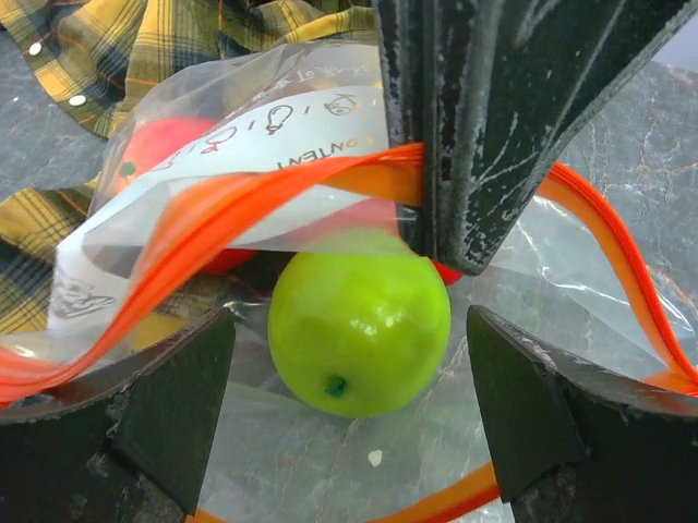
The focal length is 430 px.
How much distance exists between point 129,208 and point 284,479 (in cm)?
14.7

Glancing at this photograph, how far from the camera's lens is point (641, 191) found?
12.11 inches

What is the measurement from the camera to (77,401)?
0.073 m

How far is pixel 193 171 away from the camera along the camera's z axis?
100 mm

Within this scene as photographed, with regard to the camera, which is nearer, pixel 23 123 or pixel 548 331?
pixel 548 331

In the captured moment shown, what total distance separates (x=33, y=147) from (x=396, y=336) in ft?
1.060

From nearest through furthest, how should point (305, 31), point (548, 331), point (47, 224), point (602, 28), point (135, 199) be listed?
point (602, 28) < point (135, 199) < point (47, 224) < point (548, 331) < point (305, 31)

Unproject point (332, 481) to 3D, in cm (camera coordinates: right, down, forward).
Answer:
(-1.1, 9.8, 18.8)

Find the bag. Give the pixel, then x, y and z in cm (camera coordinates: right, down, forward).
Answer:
(273, 131), at (-2.1, -3.2, 10.6)

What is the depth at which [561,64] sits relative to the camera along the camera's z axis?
6.0 cm

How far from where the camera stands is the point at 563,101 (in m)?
0.065

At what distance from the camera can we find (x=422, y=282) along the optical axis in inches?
6.55

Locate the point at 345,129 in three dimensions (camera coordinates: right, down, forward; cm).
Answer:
(-0.3, -3.2, 10.4)

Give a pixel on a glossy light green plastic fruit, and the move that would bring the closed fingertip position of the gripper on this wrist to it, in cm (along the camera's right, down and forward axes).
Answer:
(360, 311), offset (0.4, -0.1, 0.4)

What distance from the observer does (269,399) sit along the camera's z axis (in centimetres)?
20.9

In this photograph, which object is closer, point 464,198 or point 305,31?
point 464,198

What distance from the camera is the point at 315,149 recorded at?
0.099m

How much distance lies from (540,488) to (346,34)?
345mm

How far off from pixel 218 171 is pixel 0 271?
188 mm
